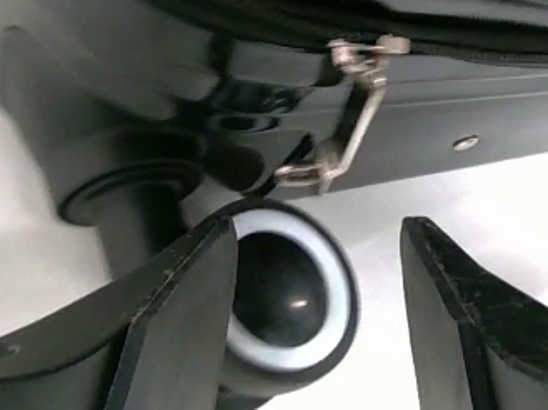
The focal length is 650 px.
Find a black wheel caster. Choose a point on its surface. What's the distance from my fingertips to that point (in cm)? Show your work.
Where the fingertips would meet: pixel (315, 227), depth ≈ 14.9 cm
Black wheel caster: pixel (293, 322), depth ≈ 17.5 cm
Forward = object depth − fingertip depth = 17.5 − 14.9 = 2.6 cm
Right of the fingertips ≈ -0.7 cm
Down from the fingertips ≈ 2.8 cm
Total distance = √(forward² + right² + down²) = √(2.6² + (-0.7)² + 2.8²) = 3.9 cm
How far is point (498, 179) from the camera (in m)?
0.306
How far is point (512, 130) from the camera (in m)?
0.268
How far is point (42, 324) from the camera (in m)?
0.086
